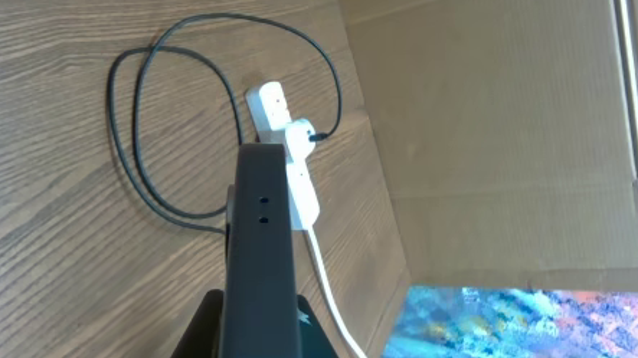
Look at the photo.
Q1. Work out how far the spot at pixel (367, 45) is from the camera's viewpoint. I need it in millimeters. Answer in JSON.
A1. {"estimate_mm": 933}

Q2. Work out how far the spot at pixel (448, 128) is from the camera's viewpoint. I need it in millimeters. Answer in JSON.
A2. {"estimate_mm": 937}

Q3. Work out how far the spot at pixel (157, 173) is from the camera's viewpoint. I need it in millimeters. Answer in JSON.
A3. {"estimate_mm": 453}

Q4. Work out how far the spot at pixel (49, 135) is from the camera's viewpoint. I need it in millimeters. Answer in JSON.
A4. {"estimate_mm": 352}

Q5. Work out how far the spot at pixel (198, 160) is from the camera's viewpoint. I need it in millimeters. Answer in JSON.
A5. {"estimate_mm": 508}

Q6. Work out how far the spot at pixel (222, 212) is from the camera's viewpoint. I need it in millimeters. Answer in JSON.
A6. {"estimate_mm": 536}

